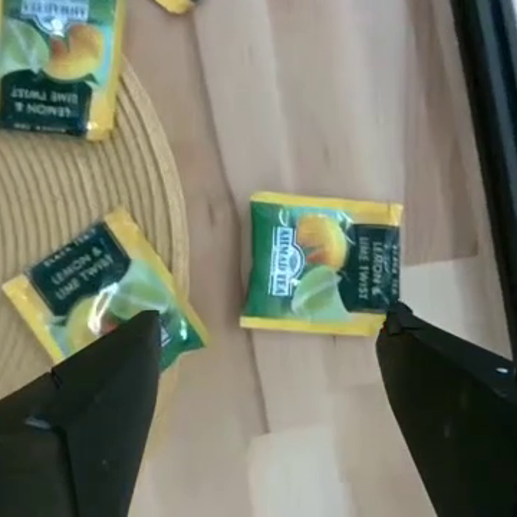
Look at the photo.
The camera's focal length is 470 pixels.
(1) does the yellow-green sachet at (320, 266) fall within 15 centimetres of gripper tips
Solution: yes
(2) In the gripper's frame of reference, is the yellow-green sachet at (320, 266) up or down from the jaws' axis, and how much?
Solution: down: 2.8 centimetres
